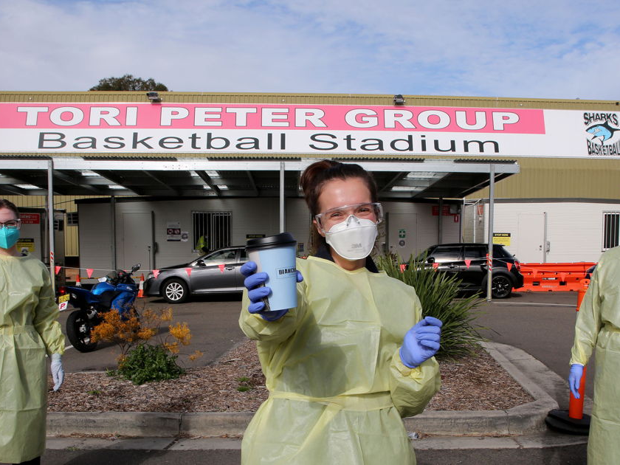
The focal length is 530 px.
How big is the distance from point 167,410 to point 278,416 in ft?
12.1

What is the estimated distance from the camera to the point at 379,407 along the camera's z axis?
1718mm

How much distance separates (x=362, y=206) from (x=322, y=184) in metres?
0.16

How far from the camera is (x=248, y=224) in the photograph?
18.6 m

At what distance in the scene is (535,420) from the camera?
15.8 ft

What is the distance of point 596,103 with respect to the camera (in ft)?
65.6

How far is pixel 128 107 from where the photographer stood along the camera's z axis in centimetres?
1452

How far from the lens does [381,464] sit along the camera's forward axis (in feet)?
5.45

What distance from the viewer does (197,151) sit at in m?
14.2

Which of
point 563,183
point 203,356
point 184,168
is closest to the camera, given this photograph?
point 203,356

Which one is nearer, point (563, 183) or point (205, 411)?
point (205, 411)

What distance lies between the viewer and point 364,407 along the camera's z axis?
170cm

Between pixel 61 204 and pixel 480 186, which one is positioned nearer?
pixel 480 186

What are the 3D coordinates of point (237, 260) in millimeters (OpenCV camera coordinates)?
(-1939, 760, 14375)

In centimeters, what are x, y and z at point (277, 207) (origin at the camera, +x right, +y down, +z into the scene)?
(-112, -88, 1850)

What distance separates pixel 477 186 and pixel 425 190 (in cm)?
192

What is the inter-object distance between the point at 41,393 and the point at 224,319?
26.5 feet

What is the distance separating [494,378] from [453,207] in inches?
545

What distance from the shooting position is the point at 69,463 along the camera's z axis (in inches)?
165

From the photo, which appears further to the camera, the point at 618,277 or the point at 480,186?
the point at 480,186

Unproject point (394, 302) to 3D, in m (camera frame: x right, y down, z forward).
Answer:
(0.29, 0.24, 1.81)

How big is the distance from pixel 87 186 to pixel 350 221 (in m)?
16.4

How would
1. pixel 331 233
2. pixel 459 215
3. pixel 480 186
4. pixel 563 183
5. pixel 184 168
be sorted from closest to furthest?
pixel 331 233, pixel 184 168, pixel 480 186, pixel 459 215, pixel 563 183
